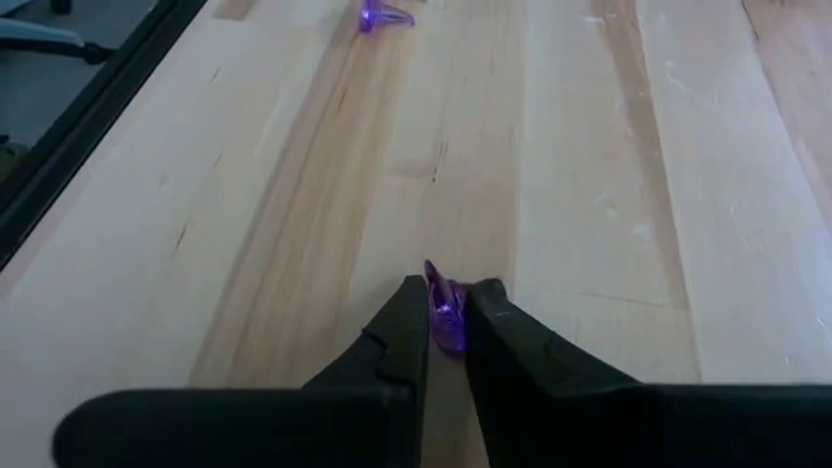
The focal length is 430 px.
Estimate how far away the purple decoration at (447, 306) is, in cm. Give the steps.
Real size ≈ 1.9 cm
Endpoints: (445, 278), (452, 353)
Apparent size = sqrt((452 - 445)^2 + (353 - 278)^2) = 75 px
Distance from the camera = focal length * real size / apparent size = 430 * 1.9 / 75 = 10.9 cm
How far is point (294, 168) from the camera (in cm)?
13.3
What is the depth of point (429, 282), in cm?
11.1
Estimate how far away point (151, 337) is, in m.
0.106
